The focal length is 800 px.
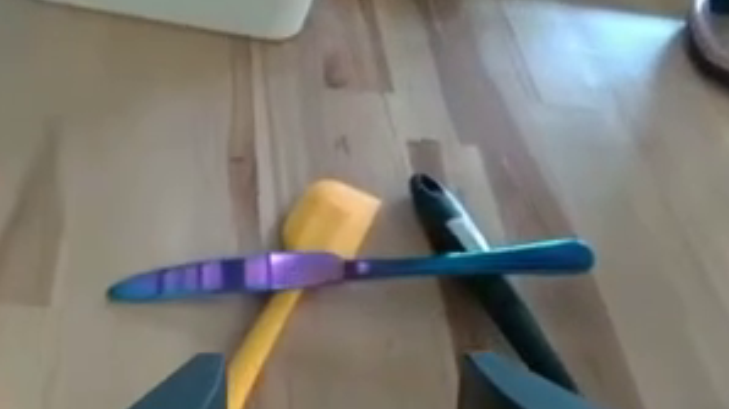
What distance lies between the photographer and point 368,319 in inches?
14.47

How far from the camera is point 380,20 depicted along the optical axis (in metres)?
0.544

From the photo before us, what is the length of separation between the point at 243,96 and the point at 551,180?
185 mm

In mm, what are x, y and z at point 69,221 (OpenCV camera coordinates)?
(-139, 8, 360)

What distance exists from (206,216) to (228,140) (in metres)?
0.058

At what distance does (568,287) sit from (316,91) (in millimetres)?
182

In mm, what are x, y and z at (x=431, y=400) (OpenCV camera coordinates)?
(29, 86, 346)

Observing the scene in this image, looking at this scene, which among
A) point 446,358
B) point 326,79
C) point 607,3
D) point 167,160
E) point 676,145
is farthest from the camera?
point 607,3

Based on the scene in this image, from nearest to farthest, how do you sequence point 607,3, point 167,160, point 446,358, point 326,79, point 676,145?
point 446,358 → point 167,160 → point 326,79 → point 676,145 → point 607,3

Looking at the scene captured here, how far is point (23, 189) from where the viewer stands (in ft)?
1.199

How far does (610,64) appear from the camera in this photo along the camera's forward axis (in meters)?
0.577

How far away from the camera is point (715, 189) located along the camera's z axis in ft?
1.657

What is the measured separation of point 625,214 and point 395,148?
0.136m

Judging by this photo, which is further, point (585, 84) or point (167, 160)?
point (585, 84)

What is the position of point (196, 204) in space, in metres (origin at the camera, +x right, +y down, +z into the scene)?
(-0.084, 0.000, 0.389)

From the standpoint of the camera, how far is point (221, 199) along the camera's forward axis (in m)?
0.394

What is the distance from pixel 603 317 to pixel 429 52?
21.4cm

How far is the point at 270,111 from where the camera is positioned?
1.484ft

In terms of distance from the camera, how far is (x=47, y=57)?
435 millimetres

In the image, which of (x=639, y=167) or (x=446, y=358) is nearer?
(x=446, y=358)

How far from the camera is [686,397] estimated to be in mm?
386

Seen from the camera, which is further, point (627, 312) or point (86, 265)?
point (627, 312)

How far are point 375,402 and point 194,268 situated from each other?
100mm
